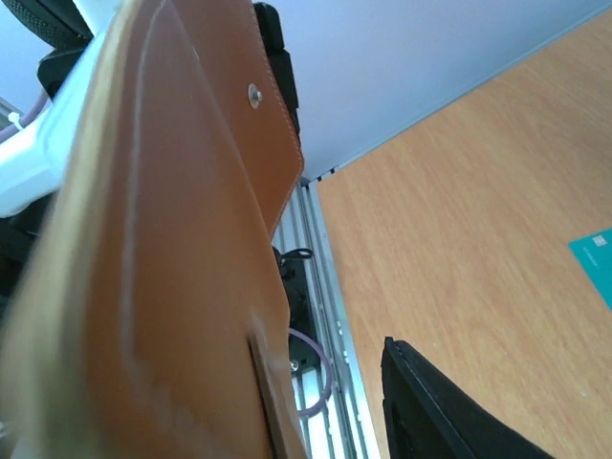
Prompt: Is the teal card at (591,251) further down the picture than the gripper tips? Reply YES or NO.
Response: NO

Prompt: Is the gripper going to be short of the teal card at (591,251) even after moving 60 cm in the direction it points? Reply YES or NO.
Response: NO

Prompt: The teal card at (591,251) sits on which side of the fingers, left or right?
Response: right

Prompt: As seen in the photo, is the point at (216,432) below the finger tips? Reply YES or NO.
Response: YES

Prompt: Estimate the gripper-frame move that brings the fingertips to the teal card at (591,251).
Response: right: 29.3 cm; down: 11.7 cm; forward: 26.5 cm

